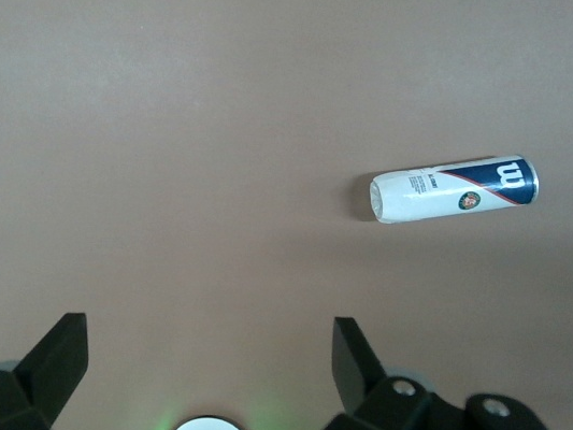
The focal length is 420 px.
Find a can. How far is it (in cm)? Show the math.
Pixel: (487, 184)
Edges: (371, 200), (538, 177)
Apparent span = sqrt((538 - 371)^2 + (200 - 177)^2) = 169 px
Real span ≈ 22.3 cm
Distance = focal length * real span / apparent span = 420 * 22.3 / 169 = 55.4 cm
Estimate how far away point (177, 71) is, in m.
0.624
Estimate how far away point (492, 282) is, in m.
0.667
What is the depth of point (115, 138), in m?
0.642
